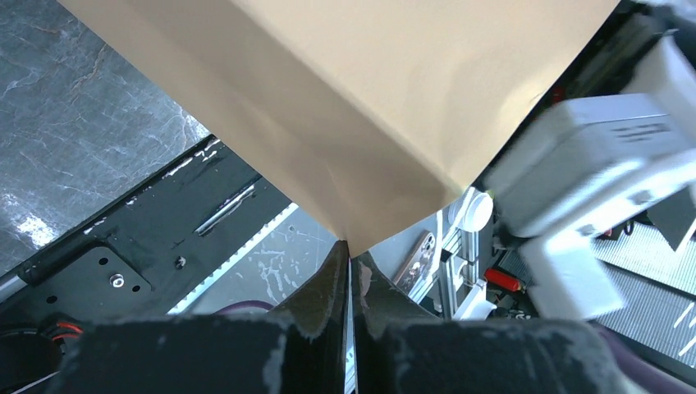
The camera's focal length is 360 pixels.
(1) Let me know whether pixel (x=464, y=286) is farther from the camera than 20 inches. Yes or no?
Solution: yes
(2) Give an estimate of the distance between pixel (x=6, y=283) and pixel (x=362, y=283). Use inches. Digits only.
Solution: 11.5
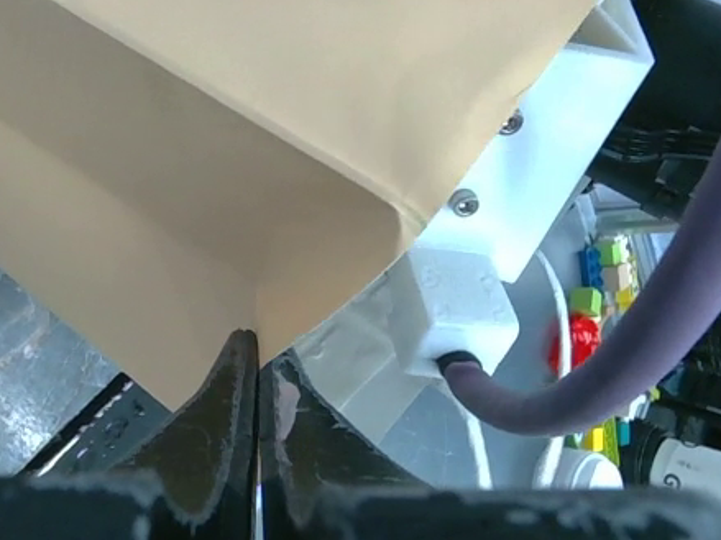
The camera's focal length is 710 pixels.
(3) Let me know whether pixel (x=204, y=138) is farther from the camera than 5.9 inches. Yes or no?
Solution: no
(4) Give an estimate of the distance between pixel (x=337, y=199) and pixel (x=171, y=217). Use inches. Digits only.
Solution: 1.6
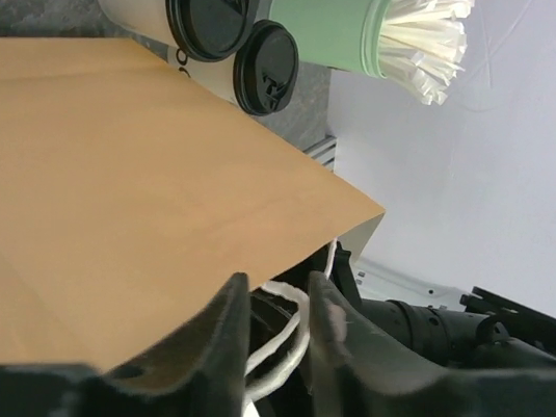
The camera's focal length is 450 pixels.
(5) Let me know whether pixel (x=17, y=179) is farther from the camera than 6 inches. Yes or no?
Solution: yes
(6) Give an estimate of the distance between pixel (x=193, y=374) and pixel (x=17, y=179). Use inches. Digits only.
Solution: 7.4
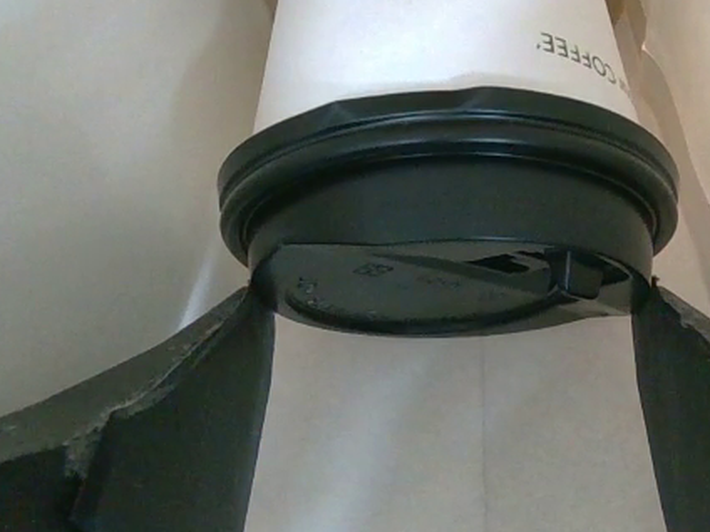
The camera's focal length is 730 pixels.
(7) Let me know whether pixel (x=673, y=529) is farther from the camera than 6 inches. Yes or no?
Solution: no
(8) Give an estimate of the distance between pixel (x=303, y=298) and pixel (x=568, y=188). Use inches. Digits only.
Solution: 2.2
